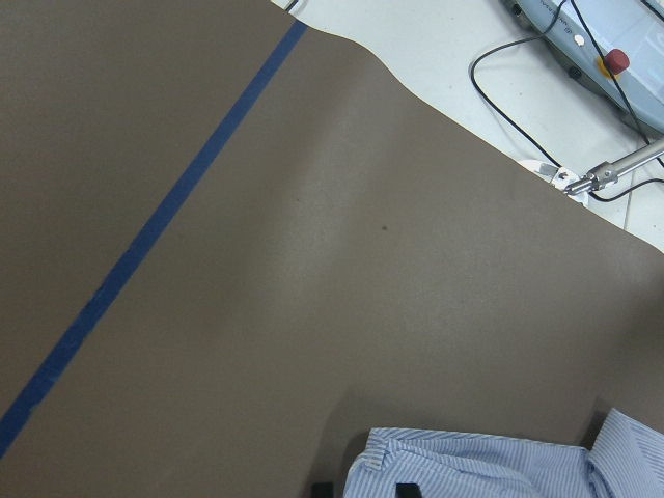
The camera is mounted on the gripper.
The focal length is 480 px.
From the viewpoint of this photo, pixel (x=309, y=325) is 28.0 cm away.
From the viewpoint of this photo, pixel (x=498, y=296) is 33.2 cm away.
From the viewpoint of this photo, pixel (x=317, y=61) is 34.7 cm away.
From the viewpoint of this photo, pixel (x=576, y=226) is 38.0 cm away.
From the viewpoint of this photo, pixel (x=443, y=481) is 26.0 cm away.
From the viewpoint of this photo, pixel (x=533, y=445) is 30.1 cm away.
